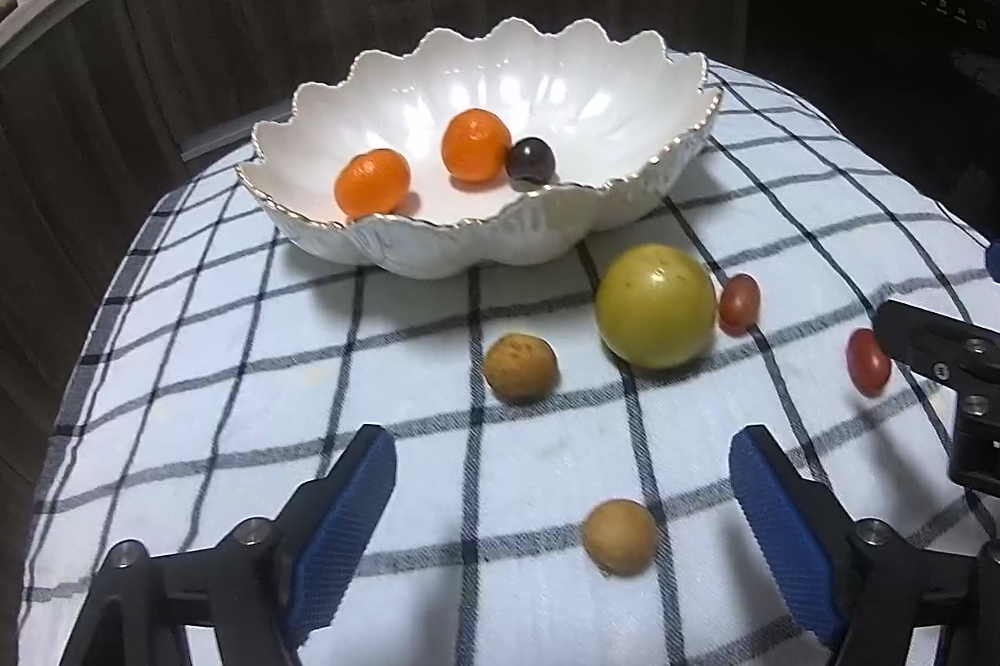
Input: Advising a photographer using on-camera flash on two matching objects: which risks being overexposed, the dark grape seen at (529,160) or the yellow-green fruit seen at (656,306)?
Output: the yellow-green fruit
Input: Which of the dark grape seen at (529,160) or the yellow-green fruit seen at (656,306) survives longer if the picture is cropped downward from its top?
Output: the yellow-green fruit
